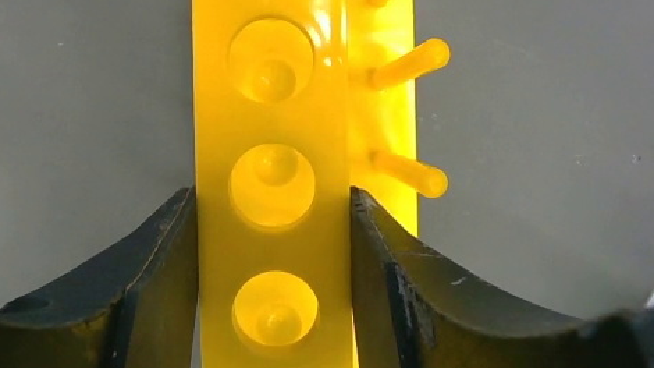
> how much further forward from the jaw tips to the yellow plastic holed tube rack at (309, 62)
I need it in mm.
roughly 17 millimeters
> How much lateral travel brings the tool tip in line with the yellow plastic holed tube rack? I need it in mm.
right: 8 millimeters
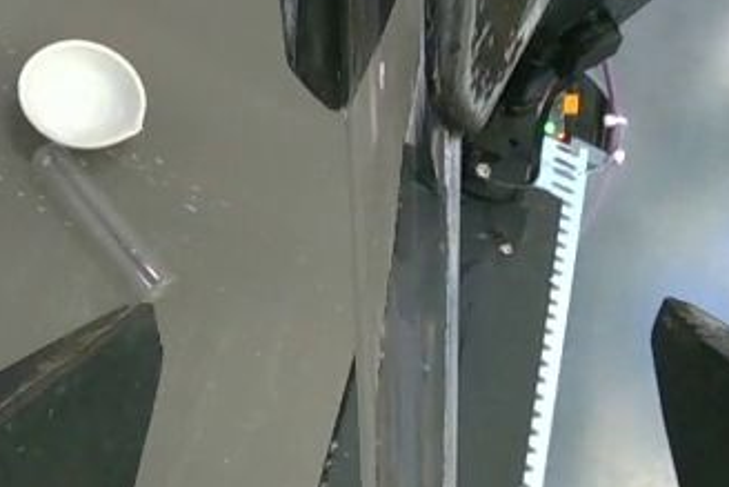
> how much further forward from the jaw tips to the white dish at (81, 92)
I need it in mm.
roughly 272 millimeters
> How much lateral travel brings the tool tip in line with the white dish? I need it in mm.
left: 175 millimeters
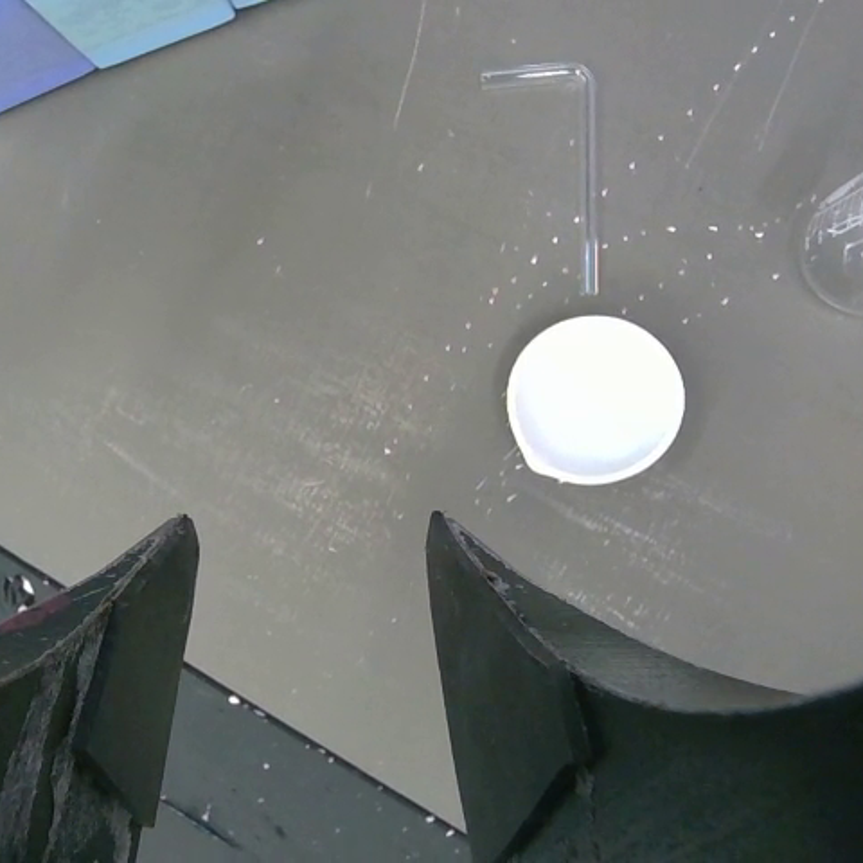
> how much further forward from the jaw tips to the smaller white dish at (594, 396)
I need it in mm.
roughly 112 millimeters
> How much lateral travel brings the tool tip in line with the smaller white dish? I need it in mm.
right: 110 millimeters
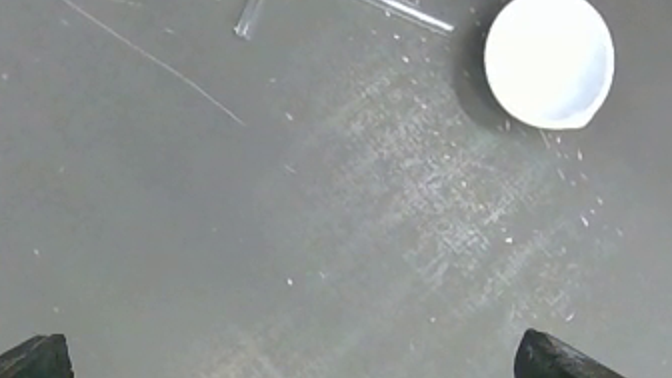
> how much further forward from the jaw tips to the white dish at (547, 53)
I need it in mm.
roughly 235 millimeters
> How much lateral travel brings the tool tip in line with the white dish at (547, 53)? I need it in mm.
right: 123 millimeters
